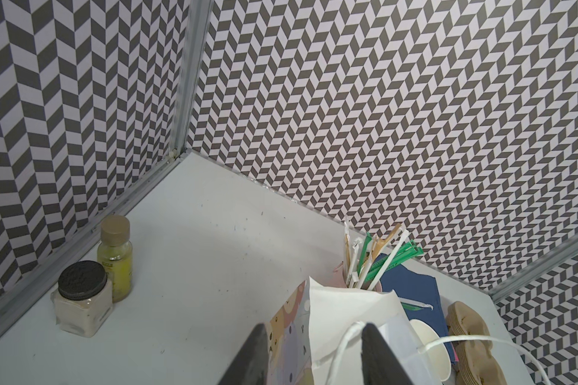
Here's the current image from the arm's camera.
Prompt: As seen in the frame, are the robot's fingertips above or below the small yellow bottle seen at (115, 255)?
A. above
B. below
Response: B

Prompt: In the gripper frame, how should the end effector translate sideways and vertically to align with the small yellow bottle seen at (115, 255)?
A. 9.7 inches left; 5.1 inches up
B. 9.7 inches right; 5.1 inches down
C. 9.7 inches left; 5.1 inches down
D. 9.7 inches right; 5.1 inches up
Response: C

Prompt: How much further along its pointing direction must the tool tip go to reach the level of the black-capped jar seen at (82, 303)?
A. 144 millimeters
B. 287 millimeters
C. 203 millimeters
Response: A

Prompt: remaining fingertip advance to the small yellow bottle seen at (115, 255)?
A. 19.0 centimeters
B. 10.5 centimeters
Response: A

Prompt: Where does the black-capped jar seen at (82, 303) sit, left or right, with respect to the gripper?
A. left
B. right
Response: A

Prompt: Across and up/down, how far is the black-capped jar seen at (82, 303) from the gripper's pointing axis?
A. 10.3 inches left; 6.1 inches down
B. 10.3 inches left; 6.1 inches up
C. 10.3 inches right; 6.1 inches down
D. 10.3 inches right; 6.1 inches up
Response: A

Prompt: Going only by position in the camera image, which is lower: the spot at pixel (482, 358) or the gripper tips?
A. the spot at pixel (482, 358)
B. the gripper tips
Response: A

